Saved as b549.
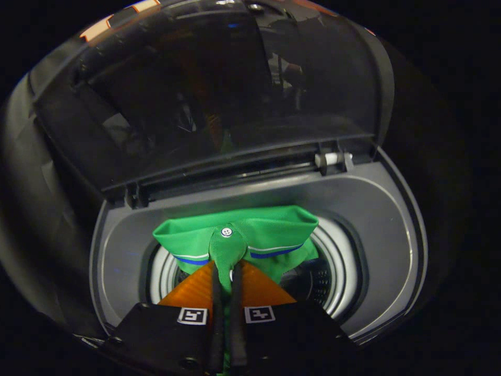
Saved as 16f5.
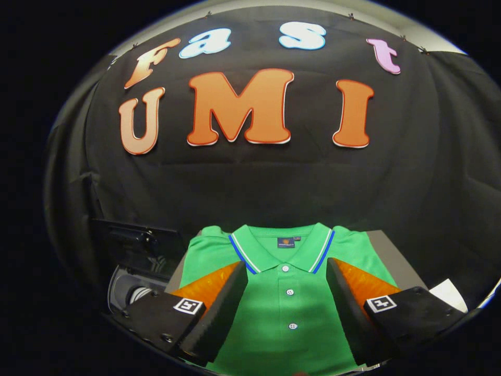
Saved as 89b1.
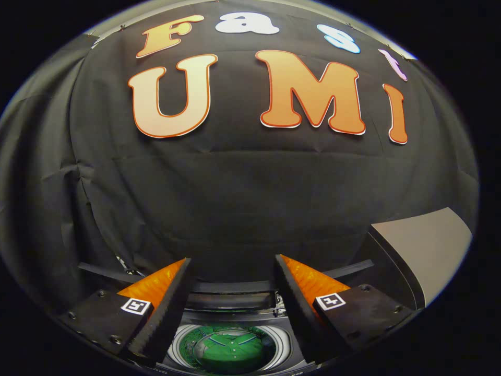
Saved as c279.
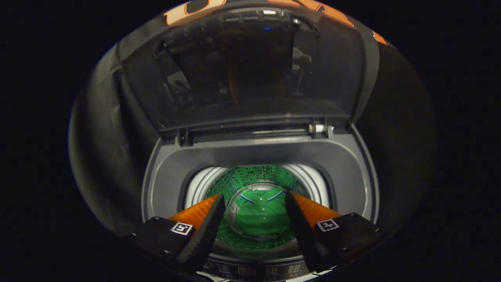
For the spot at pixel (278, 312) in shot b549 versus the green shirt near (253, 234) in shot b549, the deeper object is the green shirt near (253, 234) in shot b549.
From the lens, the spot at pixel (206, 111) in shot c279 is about 18.4 centimetres away.
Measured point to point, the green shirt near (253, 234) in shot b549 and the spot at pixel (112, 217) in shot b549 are 17.2 centimetres apart.
